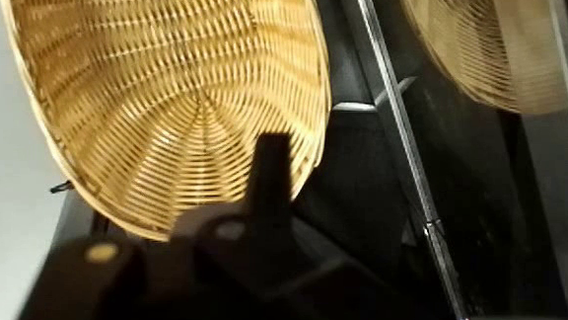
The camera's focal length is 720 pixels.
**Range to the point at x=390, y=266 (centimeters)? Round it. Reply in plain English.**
The point at x=390, y=266 is at a depth of 50 centimeters.

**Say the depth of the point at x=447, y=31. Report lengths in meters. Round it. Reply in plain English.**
Along the camera's viewing axis, the point at x=447, y=31 is 0.40 meters out.

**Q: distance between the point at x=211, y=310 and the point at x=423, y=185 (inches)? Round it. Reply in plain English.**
The estimated distance from the point at x=423, y=185 to the point at x=211, y=310 is 14 inches.

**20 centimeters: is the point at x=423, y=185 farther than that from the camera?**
yes

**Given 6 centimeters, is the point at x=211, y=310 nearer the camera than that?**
no

